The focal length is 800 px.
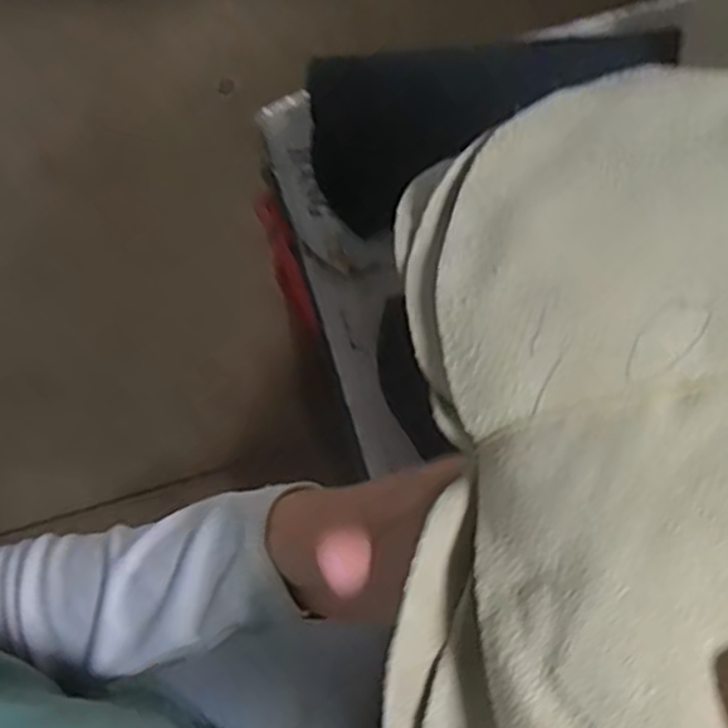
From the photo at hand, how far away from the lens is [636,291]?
0.185m

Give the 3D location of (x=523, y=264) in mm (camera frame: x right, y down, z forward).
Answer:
(41, -24, 201)

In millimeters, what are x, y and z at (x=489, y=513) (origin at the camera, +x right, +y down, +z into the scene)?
(32, 38, 195)

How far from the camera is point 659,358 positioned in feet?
0.585

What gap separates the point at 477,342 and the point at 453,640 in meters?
0.077

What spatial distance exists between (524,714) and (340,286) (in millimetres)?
295

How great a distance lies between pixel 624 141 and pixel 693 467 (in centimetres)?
9.0

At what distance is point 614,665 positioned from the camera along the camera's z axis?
0.534ft

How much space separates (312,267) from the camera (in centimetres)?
44.3

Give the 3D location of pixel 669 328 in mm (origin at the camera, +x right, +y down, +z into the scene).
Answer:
(71, -8, 180)

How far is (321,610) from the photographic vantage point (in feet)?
0.968

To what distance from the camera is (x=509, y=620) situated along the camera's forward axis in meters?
0.182

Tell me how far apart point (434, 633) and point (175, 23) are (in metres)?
1.903

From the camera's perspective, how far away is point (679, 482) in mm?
167

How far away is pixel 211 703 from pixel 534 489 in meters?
0.390

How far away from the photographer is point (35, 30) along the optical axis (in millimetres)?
1904

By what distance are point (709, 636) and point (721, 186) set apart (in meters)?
0.106

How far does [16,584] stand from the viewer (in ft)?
1.190
